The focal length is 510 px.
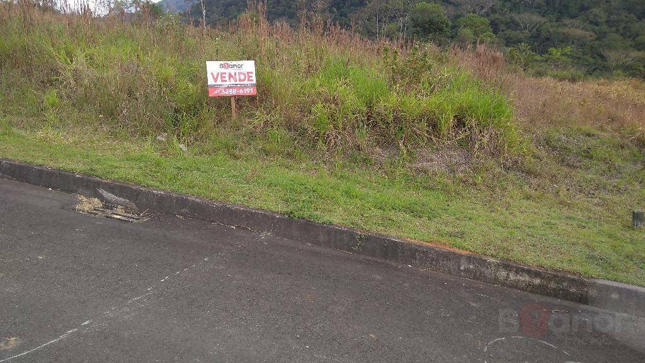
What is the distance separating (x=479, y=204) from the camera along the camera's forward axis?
6.46m

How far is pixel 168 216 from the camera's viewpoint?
19.2 ft

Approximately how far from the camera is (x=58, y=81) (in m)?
10.2

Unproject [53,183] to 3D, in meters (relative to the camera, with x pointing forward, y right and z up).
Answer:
(6.62, -3.53, -0.03)

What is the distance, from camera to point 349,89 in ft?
28.1

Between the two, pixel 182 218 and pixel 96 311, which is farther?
pixel 182 218

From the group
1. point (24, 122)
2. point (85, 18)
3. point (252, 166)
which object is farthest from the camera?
point (85, 18)

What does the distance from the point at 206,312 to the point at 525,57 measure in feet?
43.8

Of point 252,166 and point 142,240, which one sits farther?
point 252,166

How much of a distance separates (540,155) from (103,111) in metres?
7.60

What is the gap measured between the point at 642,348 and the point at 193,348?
3.24m

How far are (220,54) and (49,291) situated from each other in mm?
6637

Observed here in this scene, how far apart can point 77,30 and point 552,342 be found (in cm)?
1114

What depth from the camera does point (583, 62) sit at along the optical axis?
693 inches

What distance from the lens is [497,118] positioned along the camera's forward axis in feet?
26.0

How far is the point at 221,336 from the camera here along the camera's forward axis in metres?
3.47

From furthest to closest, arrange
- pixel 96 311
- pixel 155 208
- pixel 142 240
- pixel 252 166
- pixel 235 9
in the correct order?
pixel 235 9, pixel 252 166, pixel 155 208, pixel 142 240, pixel 96 311

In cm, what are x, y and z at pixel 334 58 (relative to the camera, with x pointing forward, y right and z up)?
(963, 23, 234)

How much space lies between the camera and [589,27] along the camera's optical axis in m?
19.4

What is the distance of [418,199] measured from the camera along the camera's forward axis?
6.35m

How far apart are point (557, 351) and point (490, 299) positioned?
2.60 feet

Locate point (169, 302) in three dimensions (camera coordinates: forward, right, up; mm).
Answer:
(3881, -1173, -926)

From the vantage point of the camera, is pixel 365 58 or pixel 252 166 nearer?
pixel 252 166
